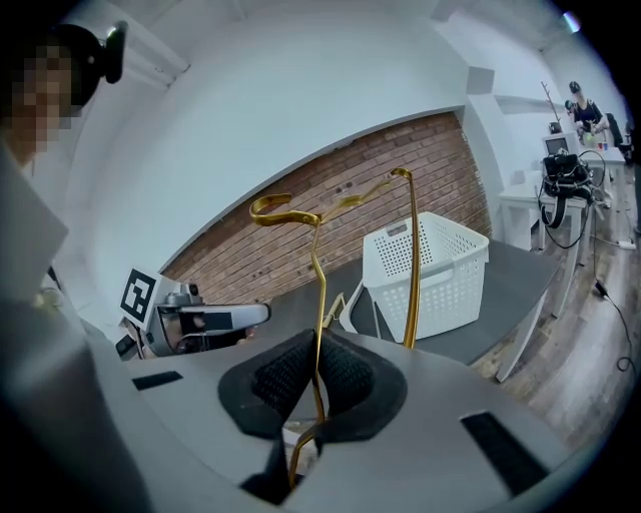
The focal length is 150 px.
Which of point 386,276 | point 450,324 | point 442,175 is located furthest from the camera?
point 442,175

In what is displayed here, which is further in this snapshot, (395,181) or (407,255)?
(395,181)

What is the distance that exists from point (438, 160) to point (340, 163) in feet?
2.292

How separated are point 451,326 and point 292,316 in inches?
25.58

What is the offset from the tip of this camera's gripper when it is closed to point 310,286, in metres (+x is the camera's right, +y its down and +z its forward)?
(-0.035, 0.151, 0.846)

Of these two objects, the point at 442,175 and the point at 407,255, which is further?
the point at 442,175

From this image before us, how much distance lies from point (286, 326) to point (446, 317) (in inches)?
24.56

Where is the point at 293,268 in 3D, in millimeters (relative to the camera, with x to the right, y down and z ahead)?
(-161, 94, 1018)

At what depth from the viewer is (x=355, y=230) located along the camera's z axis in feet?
3.065

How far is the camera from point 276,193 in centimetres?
89.2

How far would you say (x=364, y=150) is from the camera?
80.0cm

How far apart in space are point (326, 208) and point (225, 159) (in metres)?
0.673

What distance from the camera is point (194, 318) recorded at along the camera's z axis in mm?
133

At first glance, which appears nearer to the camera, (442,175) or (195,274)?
(442,175)

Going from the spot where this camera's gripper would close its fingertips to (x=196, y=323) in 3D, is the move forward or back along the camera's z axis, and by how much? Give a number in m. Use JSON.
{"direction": "forward", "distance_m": 0.027}

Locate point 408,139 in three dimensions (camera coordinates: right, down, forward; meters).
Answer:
(0.588, -0.744, 0.756)

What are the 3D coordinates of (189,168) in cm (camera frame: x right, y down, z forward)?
(-82.5, -55.2, 72.5)

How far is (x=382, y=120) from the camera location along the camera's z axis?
0.630 m

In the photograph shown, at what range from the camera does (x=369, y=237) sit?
57.0cm

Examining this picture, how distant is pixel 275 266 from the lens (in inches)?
40.16

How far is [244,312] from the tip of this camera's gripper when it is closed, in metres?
0.095

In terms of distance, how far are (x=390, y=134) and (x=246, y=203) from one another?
1029 millimetres

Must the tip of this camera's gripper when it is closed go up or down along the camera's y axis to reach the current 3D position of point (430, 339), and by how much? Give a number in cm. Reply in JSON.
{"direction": "down", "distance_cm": 15.5}

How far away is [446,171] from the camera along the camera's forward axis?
2.586 ft

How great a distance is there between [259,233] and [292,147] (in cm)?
56.5

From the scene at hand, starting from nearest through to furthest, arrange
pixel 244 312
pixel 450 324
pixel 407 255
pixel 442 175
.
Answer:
pixel 244 312 < pixel 450 324 < pixel 407 255 < pixel 442 175

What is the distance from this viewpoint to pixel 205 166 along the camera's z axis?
0.727m
